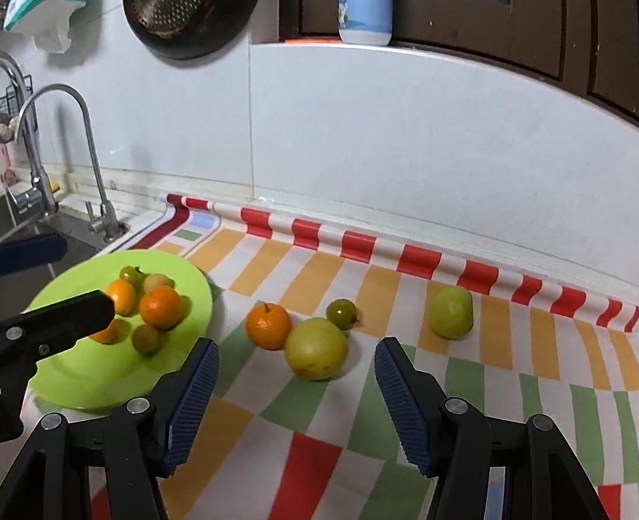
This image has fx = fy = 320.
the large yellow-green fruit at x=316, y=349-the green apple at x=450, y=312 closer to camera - The large yellow-green fruit.
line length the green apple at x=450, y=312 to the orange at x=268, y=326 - 6.4 inches.
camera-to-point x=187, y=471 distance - 6.6 inches.
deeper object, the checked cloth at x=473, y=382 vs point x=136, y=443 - The checked cloth at x=473, y=382.
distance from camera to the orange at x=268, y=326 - 10.1 inches.
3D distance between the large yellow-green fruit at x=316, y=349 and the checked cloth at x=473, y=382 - 5.8 inches.
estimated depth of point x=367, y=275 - 14.3 inches.
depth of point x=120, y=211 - 18.8 inches.
